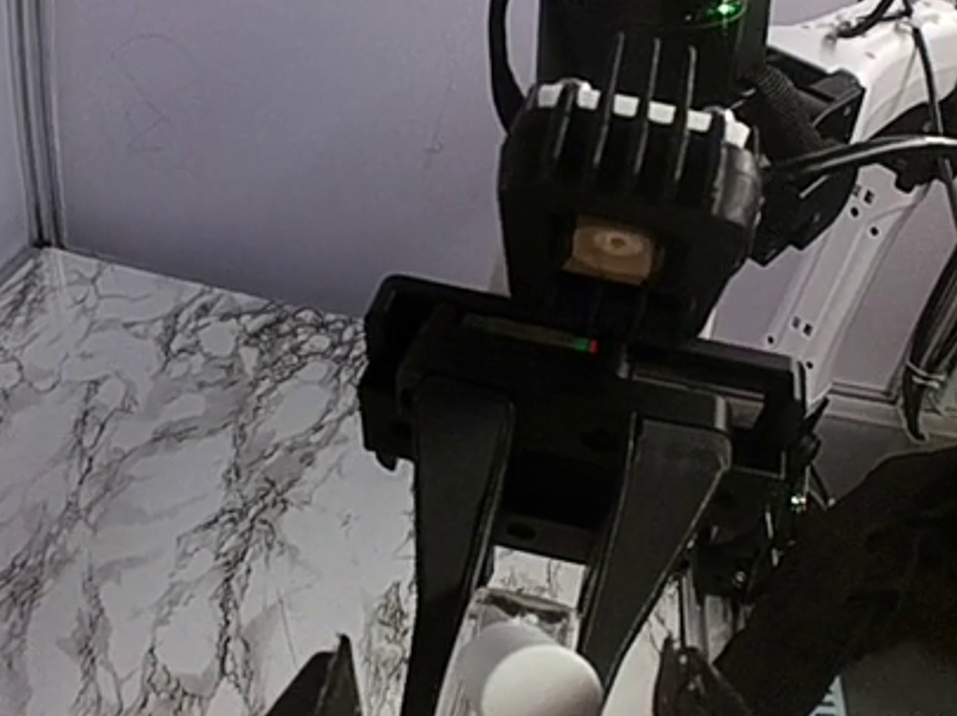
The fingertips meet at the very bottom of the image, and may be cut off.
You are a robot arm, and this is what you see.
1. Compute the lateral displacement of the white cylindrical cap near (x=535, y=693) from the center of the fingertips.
right by 0.4 cm
